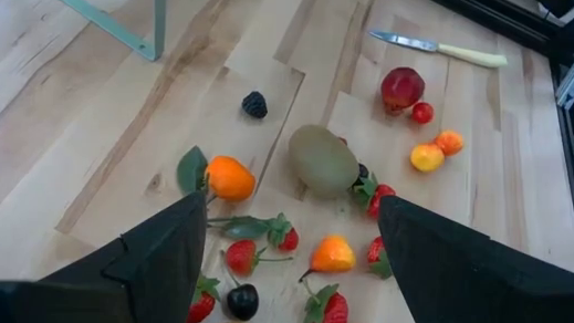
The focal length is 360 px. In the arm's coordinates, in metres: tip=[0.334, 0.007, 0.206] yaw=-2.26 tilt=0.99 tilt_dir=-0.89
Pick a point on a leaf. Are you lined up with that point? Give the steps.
Leaf: at (194, 160)
Where the gripper would land, going straight down: (203, 313)
Error right in the picture: about -0.019 m
Error up in the picture: about 0.127 m
Picture right, in the arm's axes = (cos(yaw), sin(yaw)) = (cos(-2.26), sin(-2.26)) = (-0.636, -0.772)
Picture up, in the arm's axes = (-sin(yaw), cos(yaw)) = (0.772, -0.636)
Move = error right * picture right + error up * picture up = -0.019 * (-0.636, -0.772) + 0.127 * (0.772, -0.636) = (0.110, -0.066) m
New position = tip + move = (0.334, 0.007) + (0.110, -0.066) = (0.444, -0.059) m
Length of the move = sqrt(0.110^2 + (-0.066)^2) = 0.128 m
Lined up (within 0.02 m)? 0.128 >= 0.02, so no
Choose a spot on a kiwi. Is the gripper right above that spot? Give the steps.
Kiwi: at (323, 160)
Where the gripper would land, going straight down: (203, 313)
Error right in the picture: about 0.091 m
Error up in the picture: about 0.124 m
Picture right, in the arm's axes = (cos(yaw), sin(yaw)) = (cos(-2.26), sin(-2.26)) = (-0.636, -0.772)
Picture up, in the arm's axes = (-sin(yaw), cos(yaw)) = (0.772, -0.636)
Move = error right * picture right + error up * picture up = 0.091 * (-0.636, -0.772) + 0.124 * (0.772, -0.636) = (0.038, -0.149) m
New position = tip + move = (0.334, 0.007) + (0.038, -0.149) = (0.372, -0.142) m
Length of the move = sqrt(0.038^2 + (-0.149)^2) = 0.154 m
Lined up (within 0.02 m)? 0.154 >= 0.02, so no
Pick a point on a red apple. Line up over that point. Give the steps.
Red apple: at (403, 83)
Where the gripper would land, going straight down: (203, 313)
Error right in the picture: about 0.197 m
Error up in the picture: about 0.241 m
Picture right, in the arm's axes = (cos(yaw), sin(yaw)) = (cos(-2.26), sin(-2.26)) = (-0.636, -0.772)
Picture up, in the arm's axes = (-sin(yaw), cos(yaw)) = (0.772, -0.636)
Move = error right * picture right + error up * picture up = 0.197 * (-0.636, -0.772) + 0.241 * (0.772, -0.636) = (0.061, -0.305) m
New position = tip + move = (0.334, 0.007) + (0.061, -0.305) = (0.395, -0.298) m
Length of the move = sqrt(0.061^2 + (-0.305)^2) = 0.311 m
Lined up before the move (within 0.02 m)? 0.311 >= 0.02, so no
